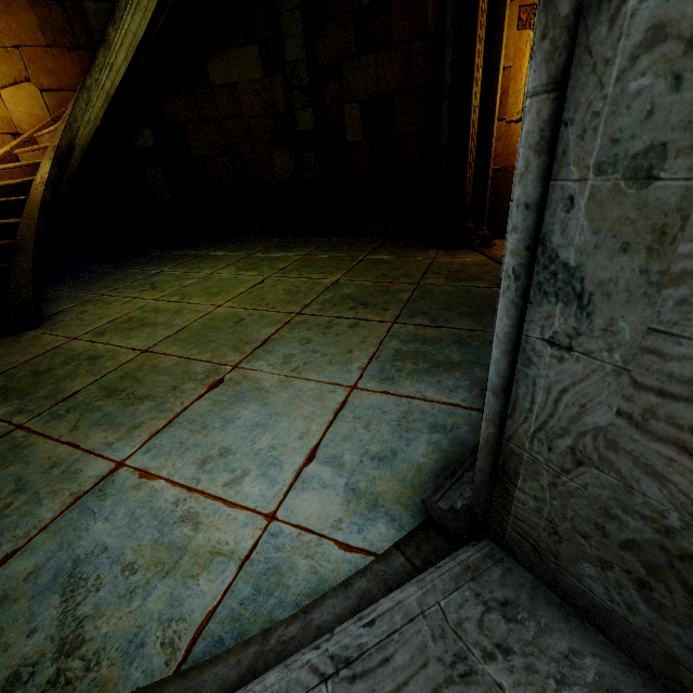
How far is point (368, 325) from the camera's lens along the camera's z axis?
11.5 ft

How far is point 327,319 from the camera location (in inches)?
146

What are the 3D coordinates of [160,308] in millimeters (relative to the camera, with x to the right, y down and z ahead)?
(-2391, -495, 4461)

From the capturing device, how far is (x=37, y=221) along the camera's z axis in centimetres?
446

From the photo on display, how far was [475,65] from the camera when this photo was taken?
4.50 meters

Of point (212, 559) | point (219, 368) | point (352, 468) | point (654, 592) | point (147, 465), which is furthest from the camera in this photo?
point (219, 368)

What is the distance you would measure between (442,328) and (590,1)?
2.81m

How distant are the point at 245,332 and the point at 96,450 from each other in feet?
5.48

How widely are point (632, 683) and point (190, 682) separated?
136 centimetres

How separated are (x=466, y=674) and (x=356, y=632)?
324 millimetres

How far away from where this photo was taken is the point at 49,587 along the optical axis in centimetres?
154

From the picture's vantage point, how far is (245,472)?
201cm

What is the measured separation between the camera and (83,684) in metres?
1.24

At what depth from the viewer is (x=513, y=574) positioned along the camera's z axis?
1.18 meters

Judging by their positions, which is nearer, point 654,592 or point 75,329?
point 654,592

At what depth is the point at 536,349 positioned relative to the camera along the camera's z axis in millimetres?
861

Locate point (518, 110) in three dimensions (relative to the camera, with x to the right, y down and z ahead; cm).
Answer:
(254, -349, 514)

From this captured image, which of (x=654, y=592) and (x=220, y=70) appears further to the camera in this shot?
(x=220, y=70)

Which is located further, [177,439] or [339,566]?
[177,439]

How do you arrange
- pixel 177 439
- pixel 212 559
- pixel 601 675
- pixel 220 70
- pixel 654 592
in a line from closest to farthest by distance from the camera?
1. pixel 654 592
2. pixel 601 675
3. pixel 212 559
4. pixel 177 439
5. pixel 220 70

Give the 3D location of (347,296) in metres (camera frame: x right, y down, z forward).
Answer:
(0.01, -0.62, 4.23)

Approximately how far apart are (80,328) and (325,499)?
394 centimetres

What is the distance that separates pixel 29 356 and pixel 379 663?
431 cm
